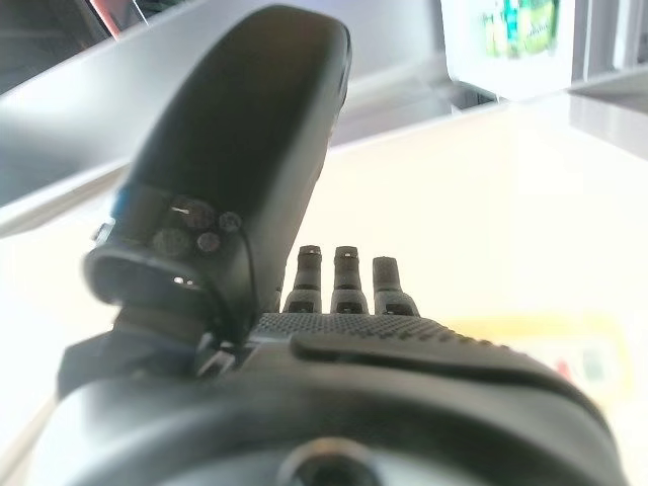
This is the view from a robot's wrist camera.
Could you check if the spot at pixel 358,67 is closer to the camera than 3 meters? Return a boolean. true
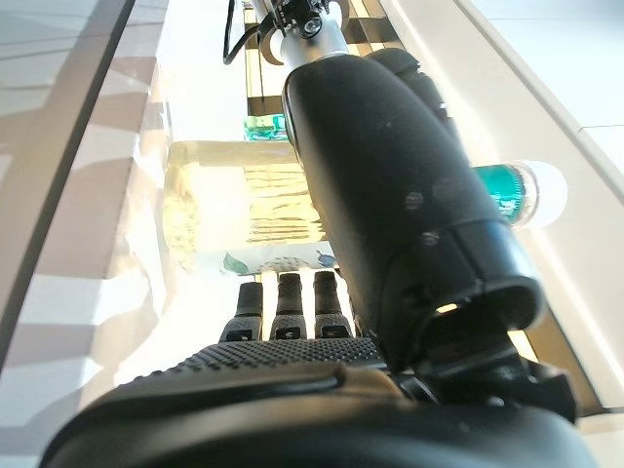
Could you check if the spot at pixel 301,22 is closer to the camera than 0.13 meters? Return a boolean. false
